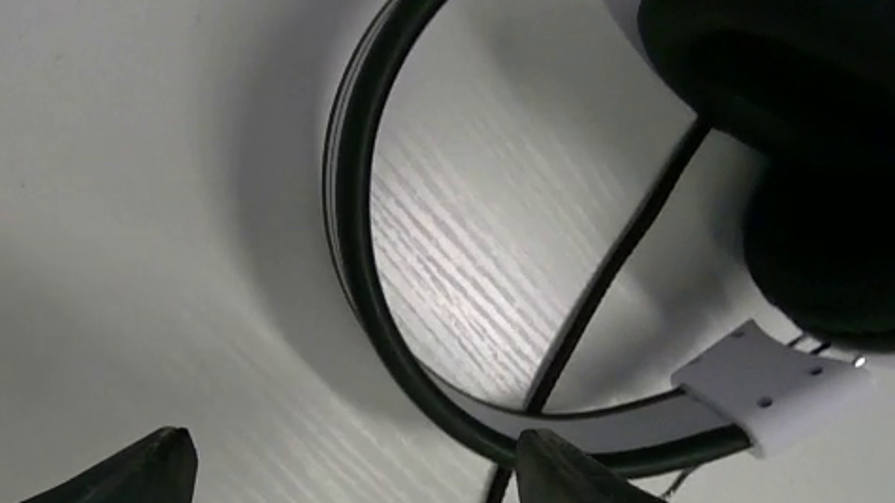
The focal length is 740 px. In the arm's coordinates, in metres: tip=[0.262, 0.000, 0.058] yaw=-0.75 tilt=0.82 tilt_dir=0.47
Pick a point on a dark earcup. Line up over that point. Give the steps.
Dark earcup: at (816, 29)
Going straight down, the gripper lands at: (293, 399)
Gap right in the picture ~ 0.094 m
Gap up in the picture ~ 0.083 m
Picture right, in the arm's axes = (cos(yaw), sin(yaw)) = (cos(-0.75), sin(-0.75)) = (0.732, -0.682)
Picture up, in the arm's axes = (-sin(yaw), cos(yaw)) = (0.682, 0.732)
Move = gap right * picture right + gap up * picture up = 0.094 * (0.732, -0.682) + 0.083 * (0.682, 0.732) = (0.125, -0.003) m
Goal = tip + move = (0.262, 0.000) + (0.125, -0.003) = (0.387, -0.003) m
Distance to move = sqrt(0.125**2 + (-0.003)**2) = 0.125 m
Already lined up (within 0.02 m)? 0.125 >= 0.02, so no
